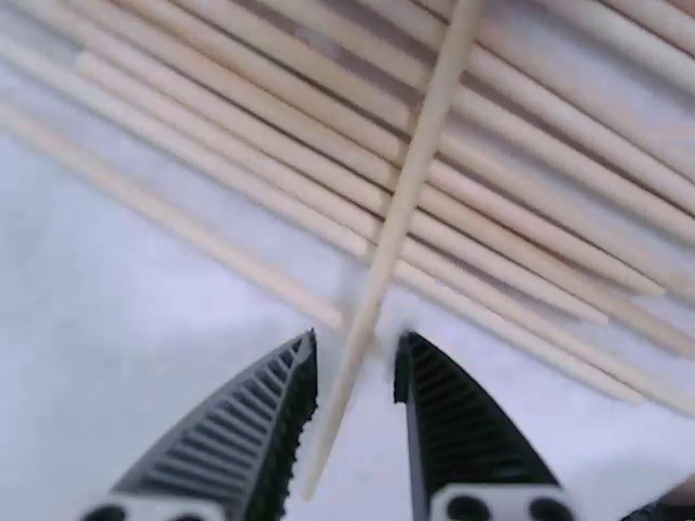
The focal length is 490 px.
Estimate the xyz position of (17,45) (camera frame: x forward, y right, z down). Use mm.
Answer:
(111, -75, -49)

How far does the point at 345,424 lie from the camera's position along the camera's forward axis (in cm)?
15.2

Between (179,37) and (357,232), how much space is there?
0.061 meters

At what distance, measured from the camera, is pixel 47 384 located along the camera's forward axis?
0.147 metres

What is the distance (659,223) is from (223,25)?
0.376 feet

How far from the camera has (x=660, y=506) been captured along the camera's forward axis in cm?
16.5

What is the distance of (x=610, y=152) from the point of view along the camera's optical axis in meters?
0.117

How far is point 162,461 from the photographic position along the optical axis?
85 mm

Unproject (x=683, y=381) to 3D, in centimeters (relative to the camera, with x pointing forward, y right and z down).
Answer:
(14.4, 9.8, 3.5)

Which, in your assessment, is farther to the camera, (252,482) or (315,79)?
(315,79)

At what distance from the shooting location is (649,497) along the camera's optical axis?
163mm

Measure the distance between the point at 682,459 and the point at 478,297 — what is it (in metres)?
0.092

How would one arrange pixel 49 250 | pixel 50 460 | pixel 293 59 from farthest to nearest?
pixel 50 460
pixel 49 250
pixel 293 59

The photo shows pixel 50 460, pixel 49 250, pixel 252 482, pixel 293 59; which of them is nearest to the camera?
pixel 252 482

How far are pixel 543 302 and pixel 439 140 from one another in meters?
0.055

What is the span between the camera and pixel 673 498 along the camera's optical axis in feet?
0.534

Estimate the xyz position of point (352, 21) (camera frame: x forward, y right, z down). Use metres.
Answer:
(0.108, 0.001, -0.053)

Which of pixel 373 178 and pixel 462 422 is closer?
pixel 462 422

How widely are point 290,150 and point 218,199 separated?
2.3cm

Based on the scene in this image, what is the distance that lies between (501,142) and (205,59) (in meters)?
0.071

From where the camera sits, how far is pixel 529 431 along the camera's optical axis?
0.501ft

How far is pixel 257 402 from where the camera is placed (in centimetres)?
10.2
